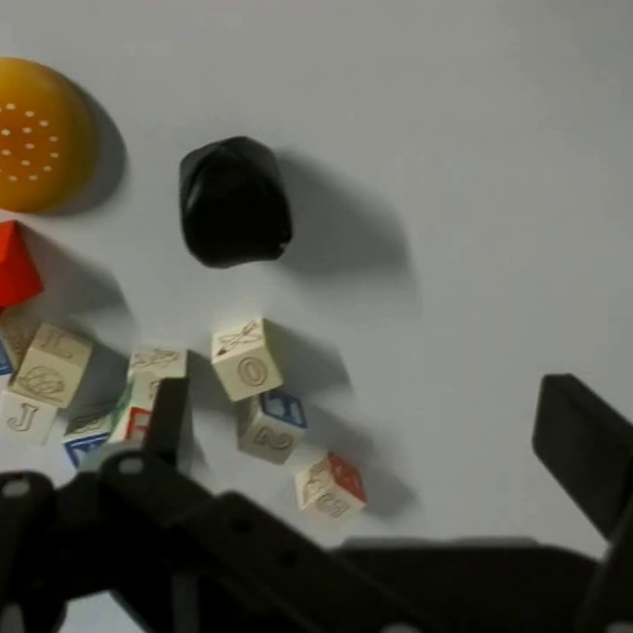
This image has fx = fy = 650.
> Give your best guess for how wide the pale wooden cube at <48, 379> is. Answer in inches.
Approximately 1.2 inches.
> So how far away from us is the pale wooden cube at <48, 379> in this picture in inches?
Approximately 13.3 inches.
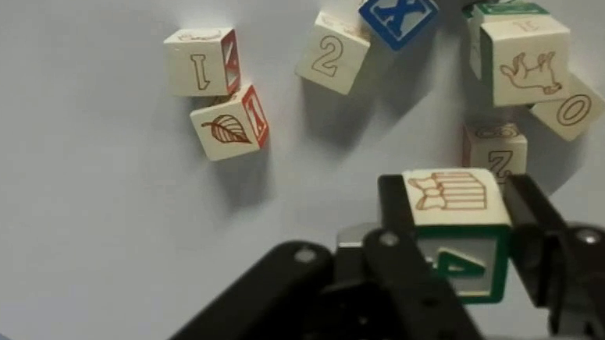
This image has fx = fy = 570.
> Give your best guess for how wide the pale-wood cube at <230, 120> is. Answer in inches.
Approximately 1.5 inches.
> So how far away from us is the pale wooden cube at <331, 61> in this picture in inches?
Approximately 11.4 inches.
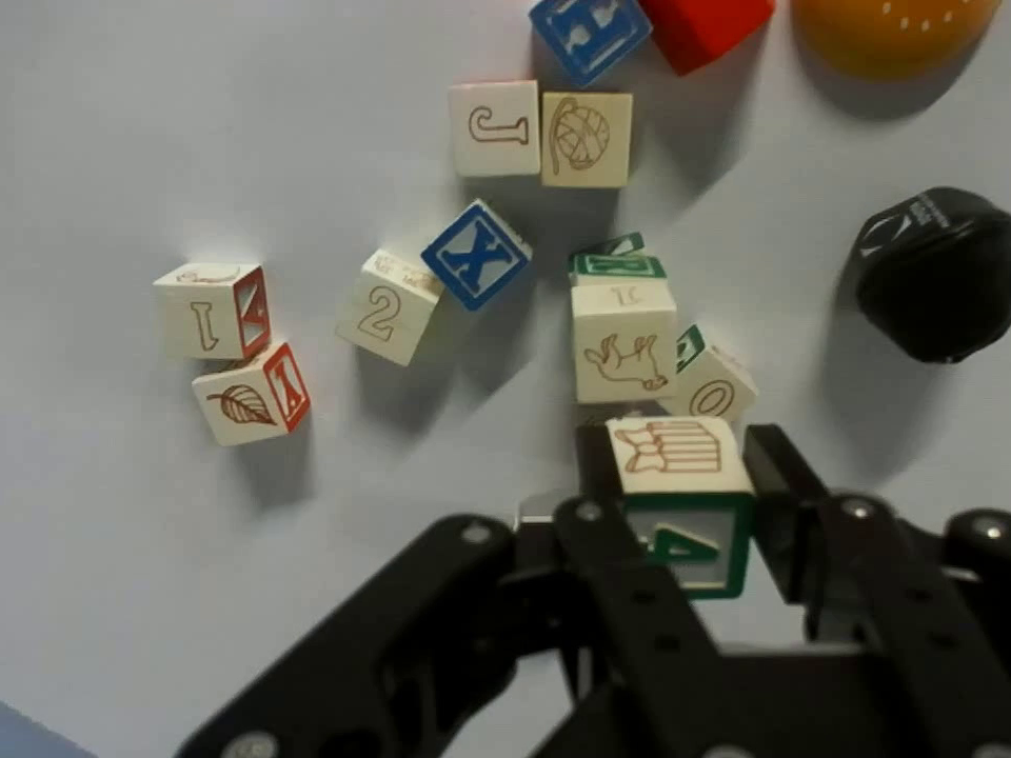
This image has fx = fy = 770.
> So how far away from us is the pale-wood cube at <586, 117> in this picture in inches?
Approximately 10.1 inches.
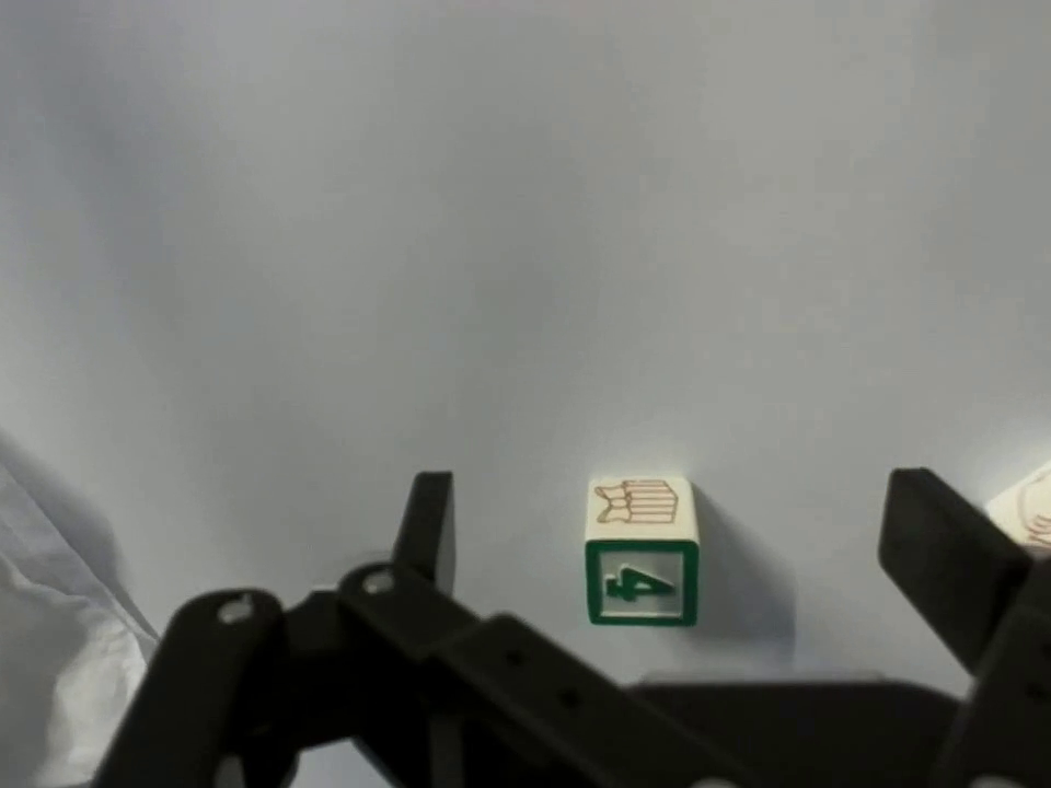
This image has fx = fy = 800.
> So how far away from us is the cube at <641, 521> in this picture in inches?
Approximately 8.3 inches.
